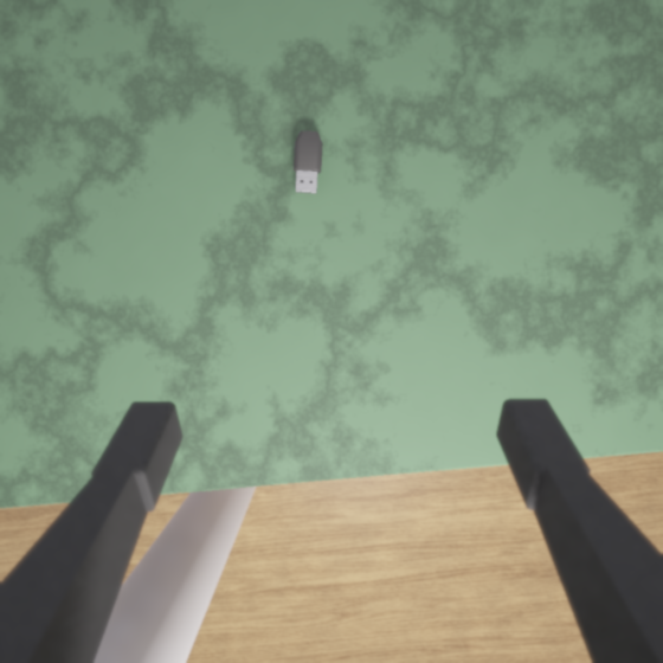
Estimate depth: the spot at pixel (332, 346). Round it. -> 28 centimetres
Estimate depth: the spot at pixel (508, 439). Round it. -> 10 centimetres
Estimate depth: the spot at pixel (362, 256). Round it. -> 28 centimetres
Estimate depth: the USB stick seen at (308, 161). Round it. -> 27 centimetres
Estimate depth: the spot at pixel (78, 399). Round it. -> 29 centimetres
Estimate depth: the spot at pixel (488, 658). Round it. -> 94 centimetres
please estimate depth for the spot at pixel (62, 364)
Round it. -> 28 centimetres
